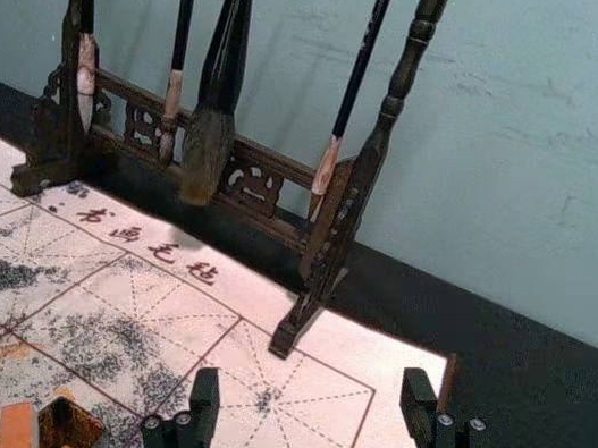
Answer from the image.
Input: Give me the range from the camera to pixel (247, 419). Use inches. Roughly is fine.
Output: 9 in
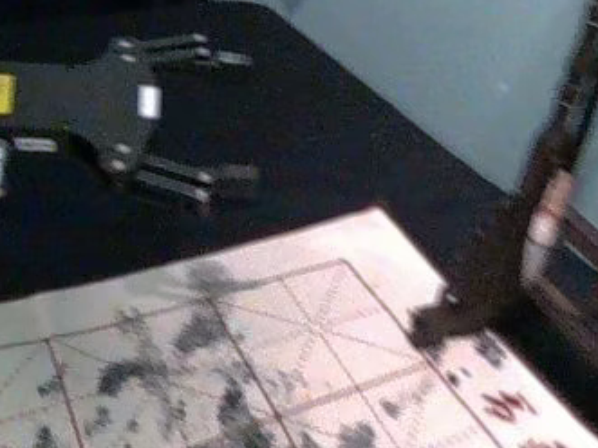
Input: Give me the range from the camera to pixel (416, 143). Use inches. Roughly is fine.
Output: 24 in
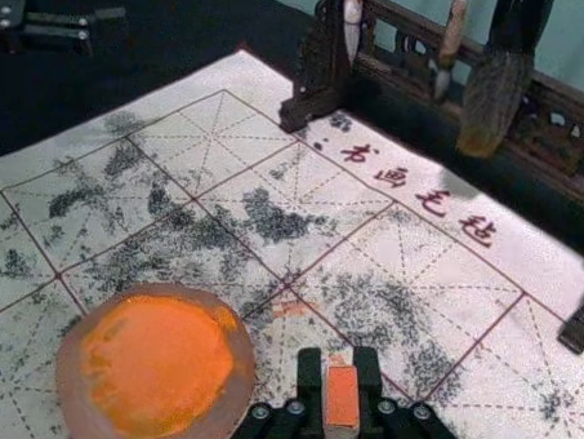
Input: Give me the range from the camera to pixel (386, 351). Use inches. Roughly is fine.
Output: 11 in
